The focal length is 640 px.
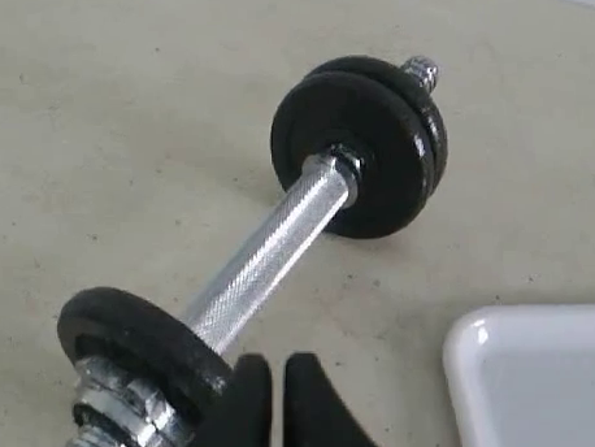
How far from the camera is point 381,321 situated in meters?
0.323

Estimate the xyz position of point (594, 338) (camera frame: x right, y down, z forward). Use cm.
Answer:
(14.5, 5.6, 31.8)

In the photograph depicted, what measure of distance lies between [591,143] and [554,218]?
0.081 m

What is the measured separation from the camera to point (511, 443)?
28.0cm

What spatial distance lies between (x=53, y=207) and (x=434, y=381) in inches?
9.06

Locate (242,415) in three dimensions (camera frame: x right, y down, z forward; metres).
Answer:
(-0.008, 0.027, 0.091)

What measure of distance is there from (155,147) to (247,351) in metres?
0.162

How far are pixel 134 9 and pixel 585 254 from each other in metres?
0.381

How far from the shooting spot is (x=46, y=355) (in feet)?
0.994

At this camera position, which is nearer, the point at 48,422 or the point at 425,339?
the point at 48,422

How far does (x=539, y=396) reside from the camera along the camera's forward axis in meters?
0.296

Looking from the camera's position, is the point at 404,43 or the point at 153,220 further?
the point at 404,43

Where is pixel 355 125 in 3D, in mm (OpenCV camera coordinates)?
(28, -48, 315)

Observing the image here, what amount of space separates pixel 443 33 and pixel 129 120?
257 mm

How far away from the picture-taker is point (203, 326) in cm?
25.0

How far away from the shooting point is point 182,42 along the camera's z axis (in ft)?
1.606

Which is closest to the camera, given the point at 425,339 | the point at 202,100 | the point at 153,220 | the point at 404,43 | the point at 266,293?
the point at 266,293

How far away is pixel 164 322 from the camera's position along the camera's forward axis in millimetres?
210

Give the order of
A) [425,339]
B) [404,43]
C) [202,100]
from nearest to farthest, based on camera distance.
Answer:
[425,339] < [202,100] < [404,43]

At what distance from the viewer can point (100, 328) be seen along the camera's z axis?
0.217m

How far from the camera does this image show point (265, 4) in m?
0.532

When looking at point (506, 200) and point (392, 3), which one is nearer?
point (506, 200)

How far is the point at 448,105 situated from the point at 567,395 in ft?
0.722
